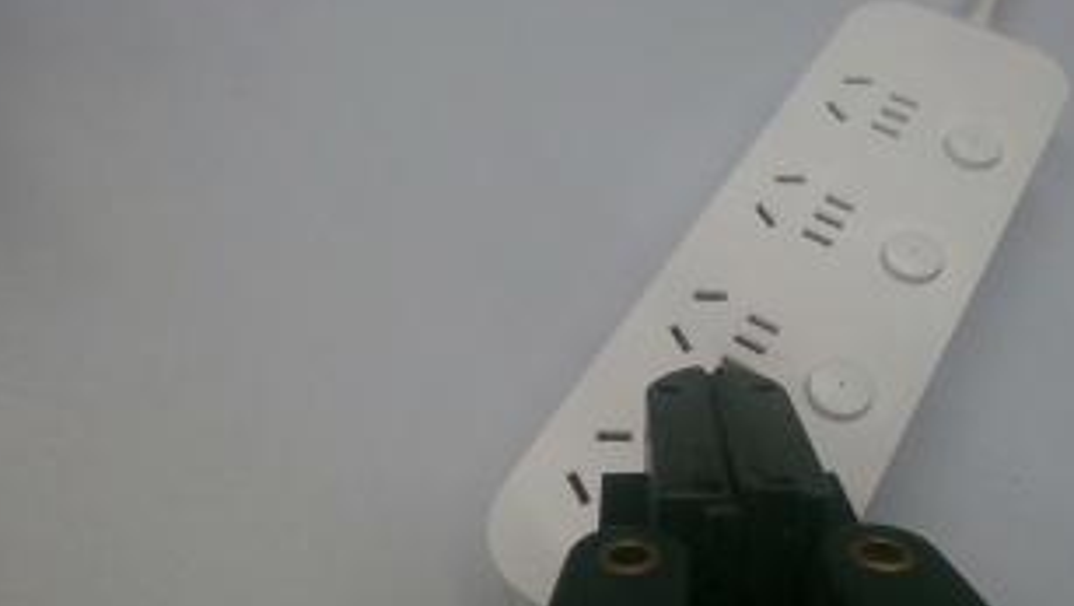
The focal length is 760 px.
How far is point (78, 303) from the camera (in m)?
0.217
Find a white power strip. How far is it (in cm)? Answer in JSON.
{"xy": [813, 285], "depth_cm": 18.0}
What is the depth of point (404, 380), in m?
0.205
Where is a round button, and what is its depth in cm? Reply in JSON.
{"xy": [837, 387], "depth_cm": 16.6}
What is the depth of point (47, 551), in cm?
18.3
